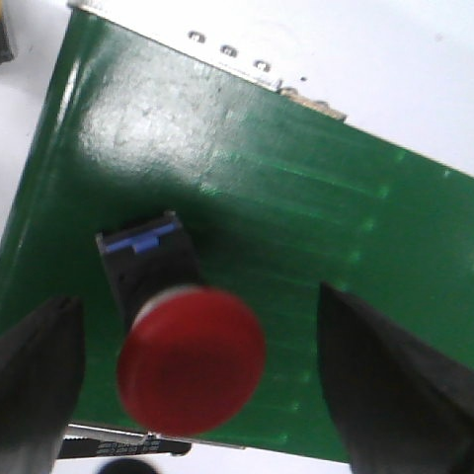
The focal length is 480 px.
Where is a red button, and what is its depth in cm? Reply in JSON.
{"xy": [192, 360], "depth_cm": 12.7}
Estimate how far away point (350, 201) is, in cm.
20.5
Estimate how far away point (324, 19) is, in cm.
25.4
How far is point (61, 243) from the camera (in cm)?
17.9
